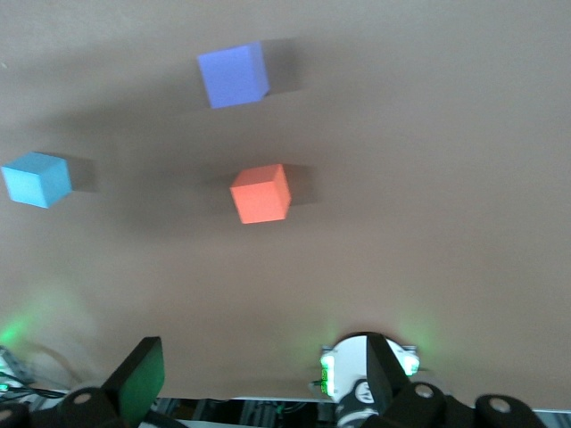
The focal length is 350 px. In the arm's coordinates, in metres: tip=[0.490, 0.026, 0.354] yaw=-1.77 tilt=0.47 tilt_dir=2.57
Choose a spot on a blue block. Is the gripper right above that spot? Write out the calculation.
Blue block: pixel (235, 76)
Going straight down, the gripper lands at: (324, 121)
Gap right in the picture ≈ -0.099 m
Gap up in the picture ≈ 0.067 m
Picture right, in the arm's axes = (cos(yaw), sin(yaw)) = (cos(-1.77), sin(-1.77)) = (-0.198, -0.980)
Picture up, in the arm's axes = (-sin(yaw), cos(yaw)) = (0.980, -0.198)
Move = gap right * picture right + gap up * picture up = -0.099 * (-0.198, -0.980) + 0.067 * (0.980, -0.198) = (0.085, 0.084) m
Goal = tip + move = (0.490, 0.026) + (0.085, 0.084) = (0.575, 0.110) m
Distance to move = sqrt(0.085^2 + 0.084^2) = 0.120 m
Lined up (within 0.02 m)? 0.120 >= 0.02, so no
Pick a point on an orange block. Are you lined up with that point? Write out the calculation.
Orange block: pixel (260, 191)
Going straight down, the gripper lands at: (324, 121)
Gap right in the picture ≈ -0.078 m
Gap up in the picture ≈ -0.081 m
Picture right, in the arm's axes = (cos(yaw), sin(yaw)) = (cos(-1.77), sin(-1.77)) = (-0.198, -0.980)
Picture up, in the arm's axes = (-sin(yaw), cos(yaw)) = (0.980, -0.198)
Move = gap right * picture right + gap up * picture up = -0.078 * (-0.198, -0.980) + (-0.081) * (0.980, -0.198) = (-0.064, 0.092) m
Goal = tip + move = (0.490, 0.026) + (-0.064, 0.092) = (0.426, 0.118) m
Distance to move = sqrt((-0.064)^2 + 0.092^2) = 0.112 m
Lined up (within 0.02 m)? 0.112 >= 0.02, so no
